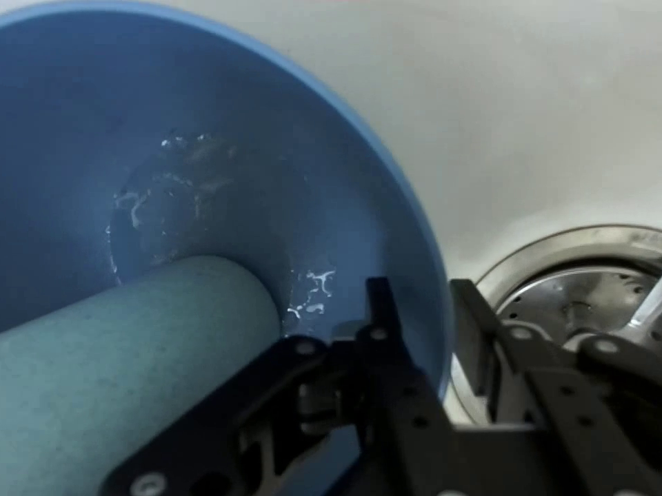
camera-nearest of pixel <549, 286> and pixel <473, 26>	pixel <473, 26>
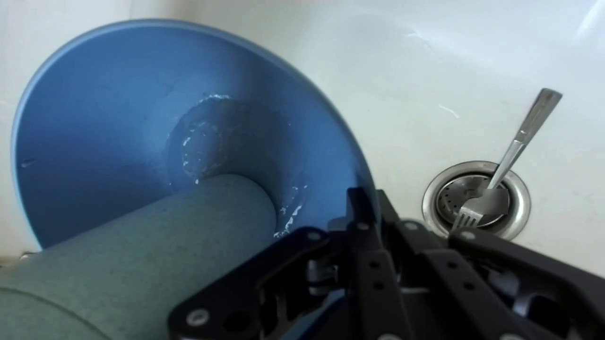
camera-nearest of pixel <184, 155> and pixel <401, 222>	pixel <401, 222>
